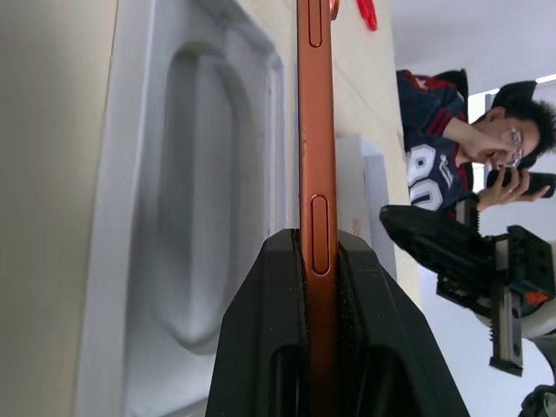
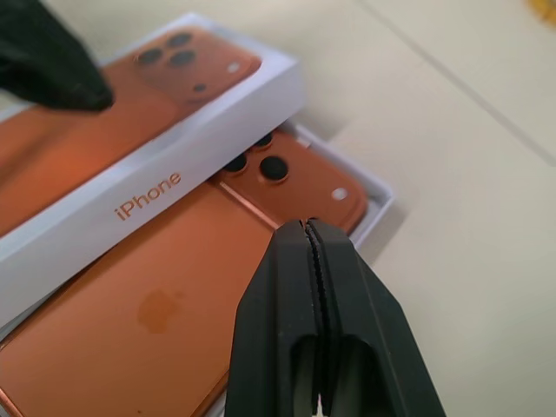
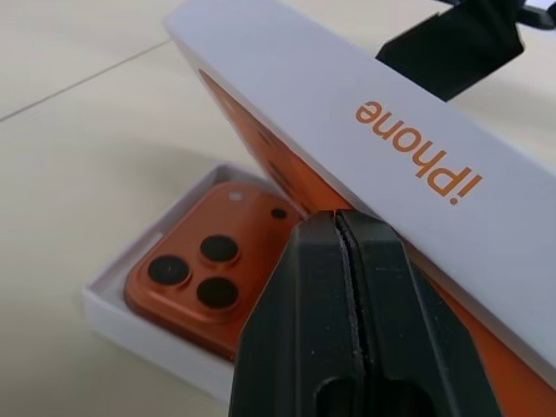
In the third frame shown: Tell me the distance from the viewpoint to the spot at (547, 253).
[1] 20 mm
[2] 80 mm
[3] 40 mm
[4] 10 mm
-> 2
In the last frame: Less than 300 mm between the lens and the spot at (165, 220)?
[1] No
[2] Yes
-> 2
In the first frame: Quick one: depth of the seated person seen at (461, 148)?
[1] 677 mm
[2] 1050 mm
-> 2
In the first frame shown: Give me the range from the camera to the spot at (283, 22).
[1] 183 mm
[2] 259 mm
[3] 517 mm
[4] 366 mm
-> 2
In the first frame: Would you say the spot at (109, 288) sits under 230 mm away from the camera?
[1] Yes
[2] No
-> 1
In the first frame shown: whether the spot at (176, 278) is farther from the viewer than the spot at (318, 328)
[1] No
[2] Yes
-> 2
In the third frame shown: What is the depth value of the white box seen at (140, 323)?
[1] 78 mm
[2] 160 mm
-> 2
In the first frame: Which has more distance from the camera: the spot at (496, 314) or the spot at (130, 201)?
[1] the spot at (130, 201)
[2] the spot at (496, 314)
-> 2
